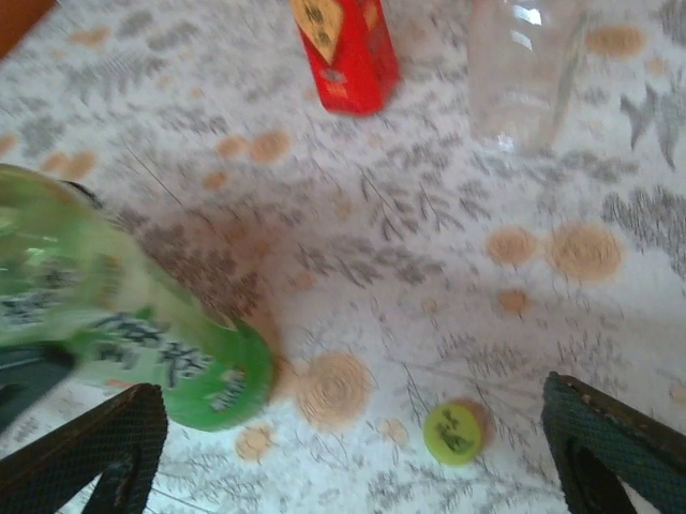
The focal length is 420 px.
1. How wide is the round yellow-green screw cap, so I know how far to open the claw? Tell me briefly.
I'd put it at 2.9 cm.
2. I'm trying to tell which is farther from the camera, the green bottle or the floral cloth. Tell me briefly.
The floral cloth sits farther back.
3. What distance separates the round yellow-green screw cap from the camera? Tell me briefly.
Roughly 21.0 cm.
